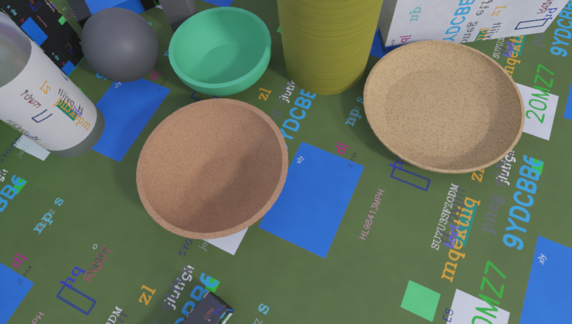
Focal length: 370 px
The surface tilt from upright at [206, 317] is 90°.
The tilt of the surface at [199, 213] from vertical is 48°.
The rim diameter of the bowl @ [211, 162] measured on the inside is 4.3 inches.
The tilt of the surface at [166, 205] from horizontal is 53°.
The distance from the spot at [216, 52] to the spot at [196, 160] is 4.8 inches.
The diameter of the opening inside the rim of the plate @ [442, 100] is 5.1 inches.
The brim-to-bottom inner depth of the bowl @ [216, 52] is 1.2 inches.
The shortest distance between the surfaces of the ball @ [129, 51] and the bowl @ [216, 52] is 0.5 inches.
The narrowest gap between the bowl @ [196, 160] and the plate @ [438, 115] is 3.1 inches.
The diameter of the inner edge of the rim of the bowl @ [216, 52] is 3.4 inches.
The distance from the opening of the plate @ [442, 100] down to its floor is 0.6 inches.
